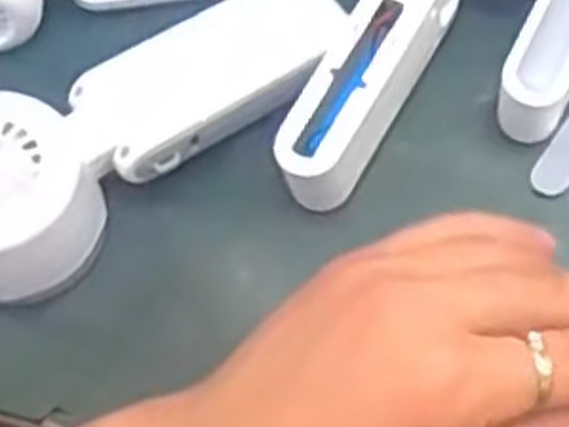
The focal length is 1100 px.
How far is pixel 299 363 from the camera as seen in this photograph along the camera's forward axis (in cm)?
30.9

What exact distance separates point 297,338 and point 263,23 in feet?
0.47

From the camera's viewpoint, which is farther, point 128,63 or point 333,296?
point 128,63

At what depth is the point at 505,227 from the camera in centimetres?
36.1

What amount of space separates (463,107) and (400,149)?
0.03 m

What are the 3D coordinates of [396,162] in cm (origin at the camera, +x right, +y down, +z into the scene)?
(4.2, -1.9, 40.6)

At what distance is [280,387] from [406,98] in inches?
5.61

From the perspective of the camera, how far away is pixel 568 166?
395 mm

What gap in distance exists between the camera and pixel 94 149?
0.38m

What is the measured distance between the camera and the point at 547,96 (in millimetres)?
371

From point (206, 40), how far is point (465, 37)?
97 mm

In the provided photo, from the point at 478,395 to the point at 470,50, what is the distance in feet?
0.54

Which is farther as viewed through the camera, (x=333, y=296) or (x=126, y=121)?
(x=126, y=121)

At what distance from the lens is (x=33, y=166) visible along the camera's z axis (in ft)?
1.21

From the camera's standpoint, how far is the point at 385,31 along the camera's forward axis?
1.248ft

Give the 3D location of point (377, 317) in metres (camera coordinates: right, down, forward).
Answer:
(0.026, 0.029, 0.306)

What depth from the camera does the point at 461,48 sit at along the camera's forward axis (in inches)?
16.13

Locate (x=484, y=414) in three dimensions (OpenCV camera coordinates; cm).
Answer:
(5.4, 5.4, 29.3)

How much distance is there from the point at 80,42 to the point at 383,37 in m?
0.13

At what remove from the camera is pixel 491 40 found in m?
0.41
